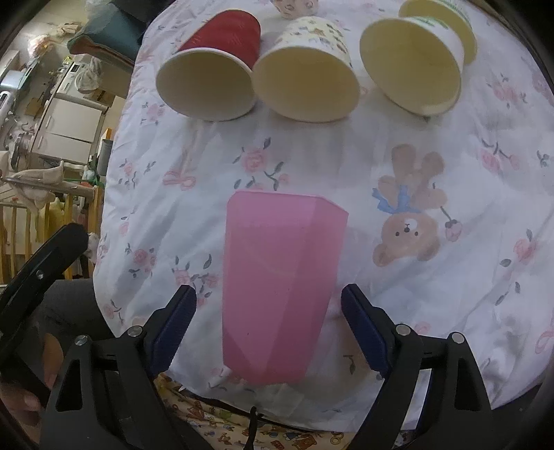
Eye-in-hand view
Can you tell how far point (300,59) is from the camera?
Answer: 3.5 inches
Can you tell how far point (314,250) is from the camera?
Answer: 3.6 inches
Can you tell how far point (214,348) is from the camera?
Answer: 6.0 inches
